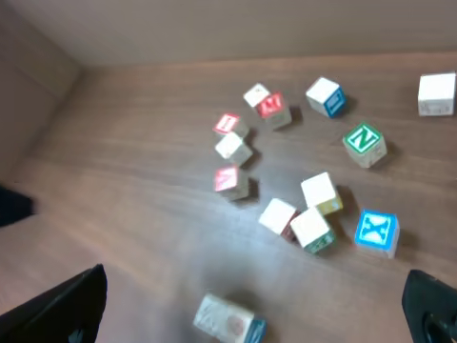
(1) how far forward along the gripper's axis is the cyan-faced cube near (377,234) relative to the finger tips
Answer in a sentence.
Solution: The along-axis distance from the fingertips to the cyan-faced cube near (377,234) works out to 0.145 m.
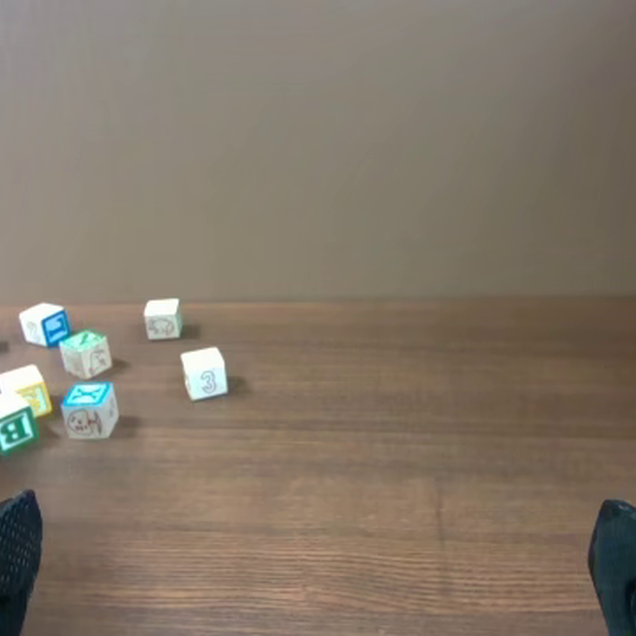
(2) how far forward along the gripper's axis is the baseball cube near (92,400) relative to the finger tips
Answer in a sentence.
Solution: The along-axis distance from the fingertips to the baseball cube near (92,400) works out to 0.277 m.
